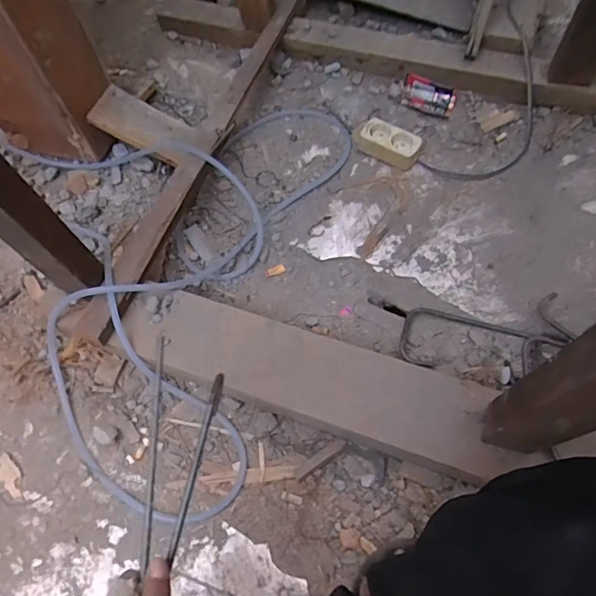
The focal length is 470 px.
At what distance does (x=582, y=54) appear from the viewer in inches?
31.31

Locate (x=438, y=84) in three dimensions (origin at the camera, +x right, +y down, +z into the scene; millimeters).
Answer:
(274, -419, 922)

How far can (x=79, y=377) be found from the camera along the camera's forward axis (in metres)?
0.726

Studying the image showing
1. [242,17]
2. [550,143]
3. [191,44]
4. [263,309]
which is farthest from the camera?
[191,44]

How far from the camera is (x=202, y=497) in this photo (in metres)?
0.649

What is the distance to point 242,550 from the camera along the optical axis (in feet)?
2.000

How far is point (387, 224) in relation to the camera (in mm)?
808

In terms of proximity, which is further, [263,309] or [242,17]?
[242,17]

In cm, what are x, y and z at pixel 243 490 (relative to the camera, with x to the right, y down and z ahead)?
(-7.6, 26.6, 65.0)

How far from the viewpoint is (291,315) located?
2.499 feet

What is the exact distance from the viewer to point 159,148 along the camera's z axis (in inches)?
34.49

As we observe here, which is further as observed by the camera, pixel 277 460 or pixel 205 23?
pixel 205 23

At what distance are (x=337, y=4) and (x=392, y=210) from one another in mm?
566

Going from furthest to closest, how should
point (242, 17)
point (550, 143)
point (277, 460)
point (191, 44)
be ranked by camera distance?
point (191, 44) → point (242, 17) → point (550, 143) → point (277, 460)

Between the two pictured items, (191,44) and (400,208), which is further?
(191,44)

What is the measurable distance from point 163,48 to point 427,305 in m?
0.812

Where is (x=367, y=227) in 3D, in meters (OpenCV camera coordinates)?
(0.120, -0.122, 0.810)

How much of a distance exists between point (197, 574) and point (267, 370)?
10.71 inches

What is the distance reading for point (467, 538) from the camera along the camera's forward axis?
1.094ft

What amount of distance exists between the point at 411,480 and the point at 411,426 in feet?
0.253

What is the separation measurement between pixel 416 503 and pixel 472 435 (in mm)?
117

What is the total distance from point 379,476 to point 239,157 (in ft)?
2.003

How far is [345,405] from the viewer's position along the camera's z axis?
61.7cm
